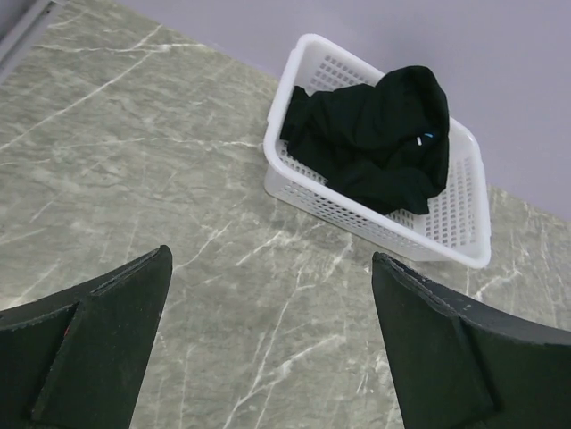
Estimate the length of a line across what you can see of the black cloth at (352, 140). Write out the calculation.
Physical size: about 24.5 cm
Edges: (285, 140), (448, 140)
Size in the image = 448 - 285 = 163 px
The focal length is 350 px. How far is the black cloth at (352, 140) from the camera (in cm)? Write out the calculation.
Distance from the camera = focal length * physical size / size in the image = 350 * 24.5 / 163 = 52.6 cm
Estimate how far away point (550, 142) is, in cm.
63.9
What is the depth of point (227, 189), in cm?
45.9
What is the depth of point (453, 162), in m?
0.594
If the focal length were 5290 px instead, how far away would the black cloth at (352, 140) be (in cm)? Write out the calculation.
Distance from the camera = focal length * physical size / size in the image = 5290 * 24.5 / 163 = 795.1 cm
